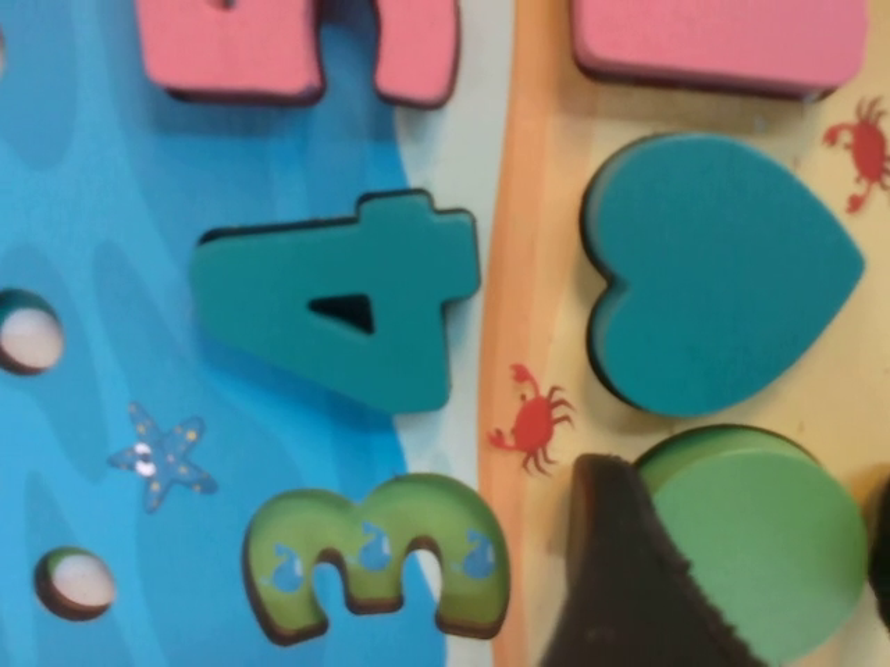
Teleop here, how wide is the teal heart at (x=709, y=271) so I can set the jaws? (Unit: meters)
My estimate is 0.035 m.
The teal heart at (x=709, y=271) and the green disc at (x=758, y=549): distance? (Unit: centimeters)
About 4.0 cm.
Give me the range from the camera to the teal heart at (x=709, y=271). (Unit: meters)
Roughly 0.111 m from the viewpoint.
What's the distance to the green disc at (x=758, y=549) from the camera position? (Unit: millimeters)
Roughly 118 mm.
